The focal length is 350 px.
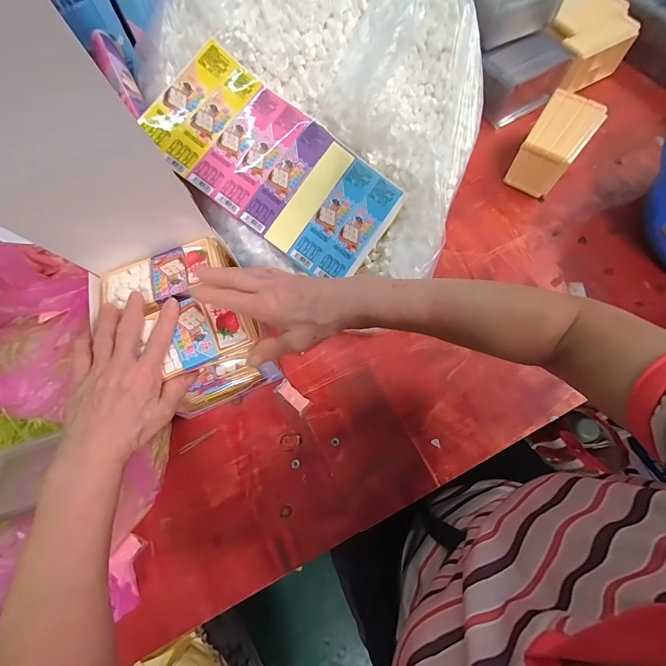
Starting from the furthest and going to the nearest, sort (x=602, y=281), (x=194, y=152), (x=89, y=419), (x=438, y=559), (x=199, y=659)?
(x=199, y=659)
(x=602, y=281)
(x=194, y=152)
(x=438, y=559)
(x=89, y=419)

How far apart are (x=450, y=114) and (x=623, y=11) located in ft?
1.432

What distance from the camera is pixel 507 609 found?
0.752ft

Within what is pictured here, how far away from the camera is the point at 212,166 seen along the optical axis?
456 mm

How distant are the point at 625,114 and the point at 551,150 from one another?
274 millimetres

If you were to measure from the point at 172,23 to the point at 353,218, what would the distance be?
0.354 m

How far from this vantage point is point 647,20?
622mm

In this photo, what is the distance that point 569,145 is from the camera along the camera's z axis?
0.514m

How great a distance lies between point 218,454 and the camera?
0.456 metres

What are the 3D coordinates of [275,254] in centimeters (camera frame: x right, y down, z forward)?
(-7.8, -10.7, 47.1)

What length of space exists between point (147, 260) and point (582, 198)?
0.680 meters

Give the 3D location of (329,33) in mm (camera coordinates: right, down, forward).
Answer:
(-5, -424, 491)

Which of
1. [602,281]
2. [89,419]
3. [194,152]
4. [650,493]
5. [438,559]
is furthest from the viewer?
[602,281]

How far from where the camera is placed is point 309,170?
47.6 cm

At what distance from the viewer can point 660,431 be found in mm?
220

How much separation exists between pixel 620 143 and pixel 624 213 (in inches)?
6.13

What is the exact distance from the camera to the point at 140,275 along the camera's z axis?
0.396 metres

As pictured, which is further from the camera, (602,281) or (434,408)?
(602,281)

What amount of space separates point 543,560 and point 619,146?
0.710 meters

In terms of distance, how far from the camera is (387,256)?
493mm

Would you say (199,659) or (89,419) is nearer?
(89,419)

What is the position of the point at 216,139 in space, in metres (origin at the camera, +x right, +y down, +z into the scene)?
(-0.154, -0.257, 0.459)

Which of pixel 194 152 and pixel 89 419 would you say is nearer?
pixel 89 419
